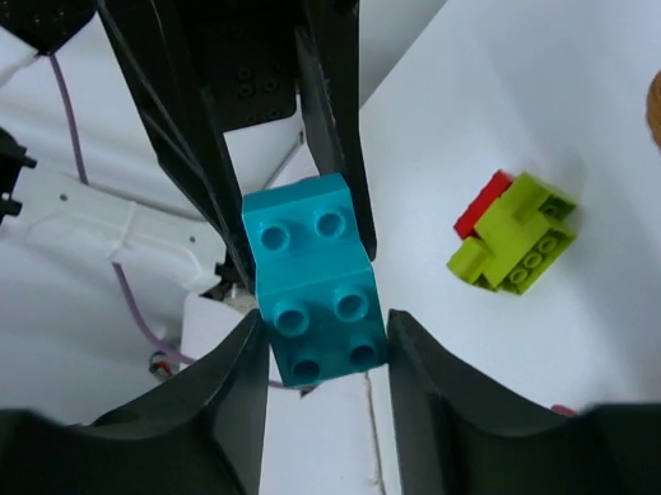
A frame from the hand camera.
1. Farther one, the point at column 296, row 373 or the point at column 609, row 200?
the point at column 609, row 200
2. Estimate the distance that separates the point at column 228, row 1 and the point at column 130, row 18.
roughly 41 mm
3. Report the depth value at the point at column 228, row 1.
roughly 168 mm
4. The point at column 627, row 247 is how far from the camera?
roughly 325 mm
